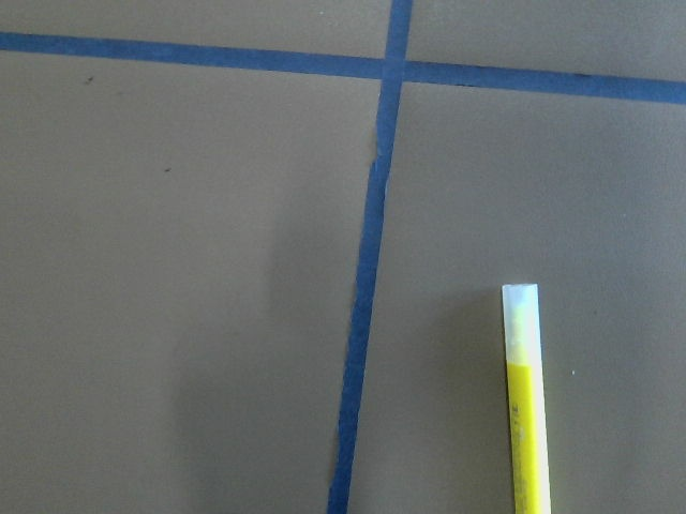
Operator: Say which is more distant from the camera: the spot at x=9, y=231 or the yellow pen at x=524, y=407. Answer in JSON.
Robot: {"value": "spot at x=9, y=231"}
Operator: Calculate the distance from the spot at x=319, y=160 to the yellow pen at x=524, y=407. Use cm. A rough figure will do. Answer in JSON.
Robot: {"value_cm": 15}
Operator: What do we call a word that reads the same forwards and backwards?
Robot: A word that reads the same both ways is called a palindrome.
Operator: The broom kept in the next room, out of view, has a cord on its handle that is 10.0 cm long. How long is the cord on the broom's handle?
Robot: The cord on the broom's handle is 10.0 cm long.
Operator: Where along the depth axis is the spot at x=319, y=160, counting from the camera? Use cm. A rough figure will do. Answer in JSON.
Robot: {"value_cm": 25}
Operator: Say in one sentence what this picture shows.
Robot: A thin yellow stick-like object with a whitish end lies on a plain greyish-brown surface marked with crossing blue lines.
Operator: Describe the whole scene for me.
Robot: The view looks onto a dull greyish-brown surface with a few small dark specks on it. Two blue lines that look like tape cross near the top, one running across and the other running down the middle. At the lower right is a narrow yellow object with a whitish end, cut off by the bottom edge of the photo.
Operator: What distance separates the spot at x=129, y=121 from the camera? Use cm. A rough figure will do. Answer in JSON.
Robot: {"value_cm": 26}
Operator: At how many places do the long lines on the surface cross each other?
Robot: Just one
